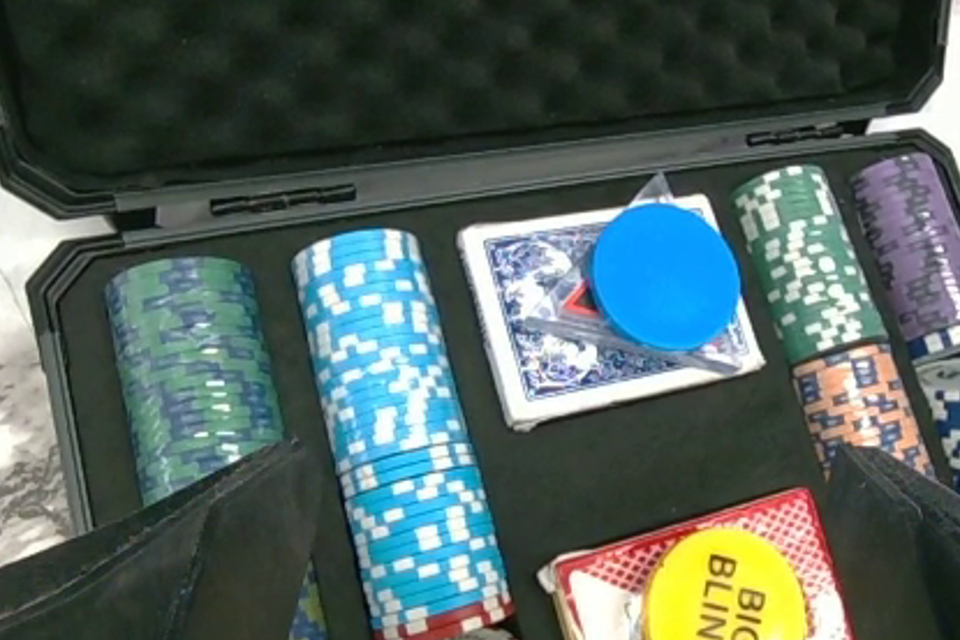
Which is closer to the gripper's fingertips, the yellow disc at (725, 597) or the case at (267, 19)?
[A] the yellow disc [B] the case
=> [A]
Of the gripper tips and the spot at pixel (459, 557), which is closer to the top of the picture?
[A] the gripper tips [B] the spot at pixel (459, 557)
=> [A]
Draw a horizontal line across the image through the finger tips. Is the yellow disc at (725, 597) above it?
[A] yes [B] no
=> [B]
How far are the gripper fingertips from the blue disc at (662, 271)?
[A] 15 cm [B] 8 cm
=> [A]
